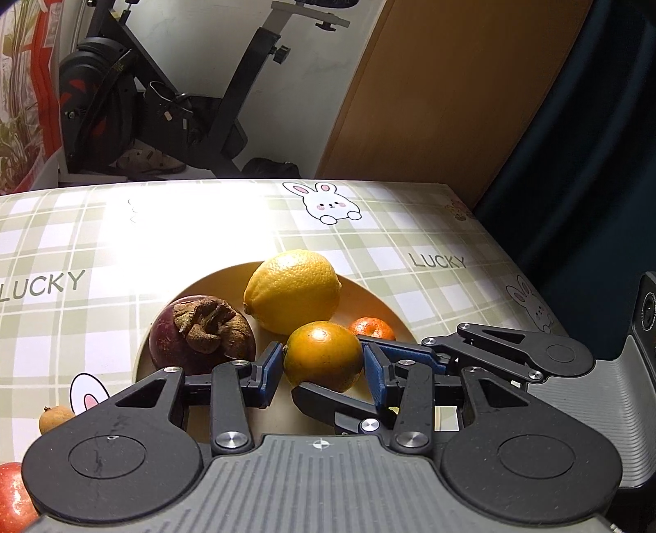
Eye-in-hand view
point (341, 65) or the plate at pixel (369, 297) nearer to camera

plate at pixel (369, 297)

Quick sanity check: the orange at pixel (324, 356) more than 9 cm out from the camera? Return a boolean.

True

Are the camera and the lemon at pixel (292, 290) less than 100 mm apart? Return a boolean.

False

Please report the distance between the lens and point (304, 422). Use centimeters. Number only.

17.9

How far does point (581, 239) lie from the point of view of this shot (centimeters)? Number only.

35.3

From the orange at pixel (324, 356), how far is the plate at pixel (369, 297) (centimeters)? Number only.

10.3

